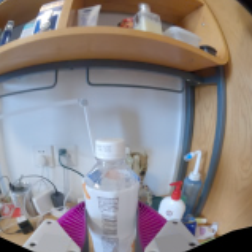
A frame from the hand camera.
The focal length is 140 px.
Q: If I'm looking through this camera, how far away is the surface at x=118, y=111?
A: The surface at x=118, y=111 is at a depth of 48.5 cm.
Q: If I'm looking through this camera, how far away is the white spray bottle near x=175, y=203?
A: The white spray bottle near x=175, y=203 is at a depth of 30.5 cm.
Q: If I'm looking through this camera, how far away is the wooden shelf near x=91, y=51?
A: The wooden shelf near x=91, y=51 is at a depth of 27.2 cm.
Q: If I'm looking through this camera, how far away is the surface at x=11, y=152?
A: The surface at x=11, y=152 is at a depth of 40.6 cm.
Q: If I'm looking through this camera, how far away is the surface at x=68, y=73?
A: The surface at x=68, y=73 is at a depth of 43.2 cm.
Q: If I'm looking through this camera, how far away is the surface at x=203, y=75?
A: The surface at x=203, y=75 is at a depth of 38.7 cm.
